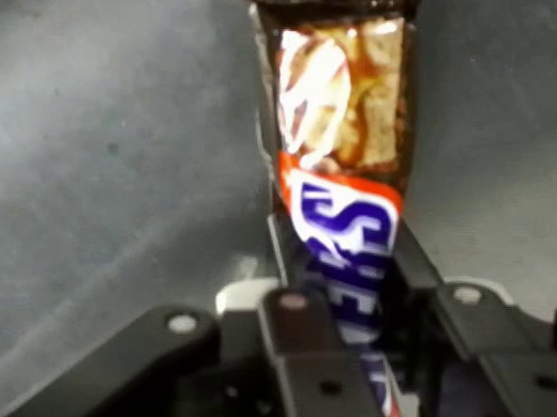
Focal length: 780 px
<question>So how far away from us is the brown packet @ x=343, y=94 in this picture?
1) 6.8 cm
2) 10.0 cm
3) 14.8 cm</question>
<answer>3)</answer>
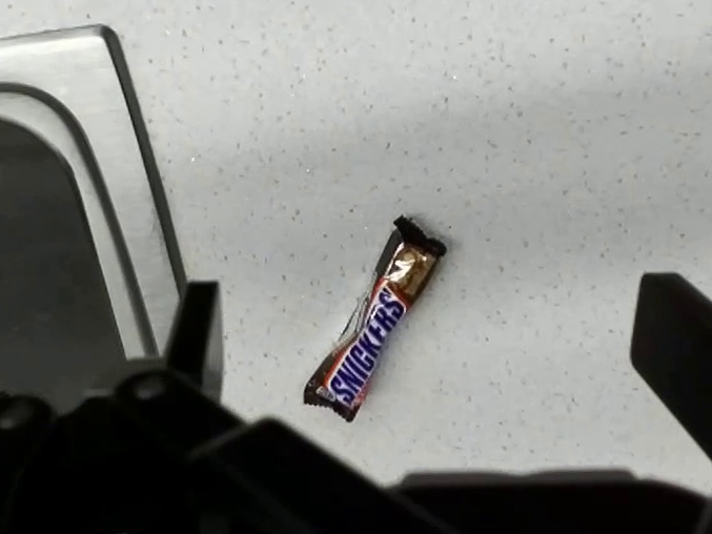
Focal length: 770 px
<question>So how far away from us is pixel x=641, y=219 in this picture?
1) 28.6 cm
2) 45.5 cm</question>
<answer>2)</answer>
